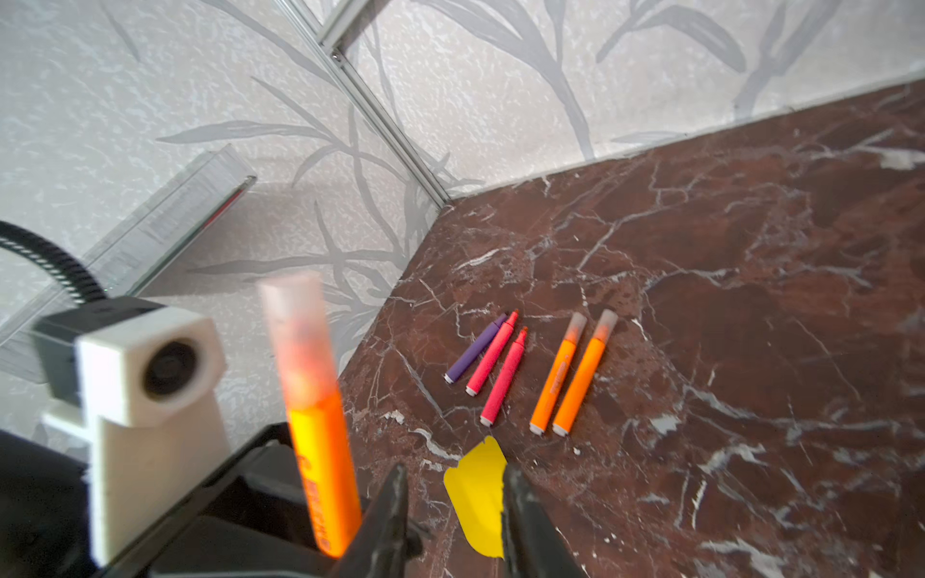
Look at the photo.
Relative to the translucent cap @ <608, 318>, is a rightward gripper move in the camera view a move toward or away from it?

toward

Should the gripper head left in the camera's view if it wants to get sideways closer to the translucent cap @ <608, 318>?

no

